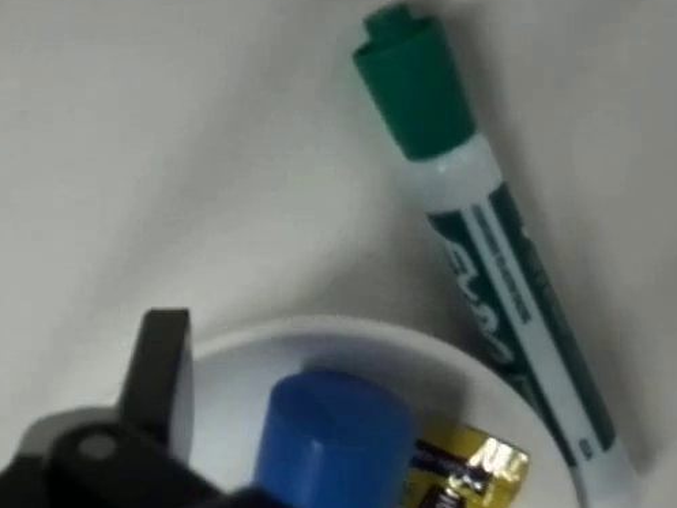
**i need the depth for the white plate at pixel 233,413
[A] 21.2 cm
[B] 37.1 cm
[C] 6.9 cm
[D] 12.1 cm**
A

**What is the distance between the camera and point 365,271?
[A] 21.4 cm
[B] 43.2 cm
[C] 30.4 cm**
A

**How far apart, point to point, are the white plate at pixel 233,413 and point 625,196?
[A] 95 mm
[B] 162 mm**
A

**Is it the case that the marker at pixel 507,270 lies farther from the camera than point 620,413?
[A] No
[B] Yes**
A

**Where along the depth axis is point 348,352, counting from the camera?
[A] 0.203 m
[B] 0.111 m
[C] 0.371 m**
A

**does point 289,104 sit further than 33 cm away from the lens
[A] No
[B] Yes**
A

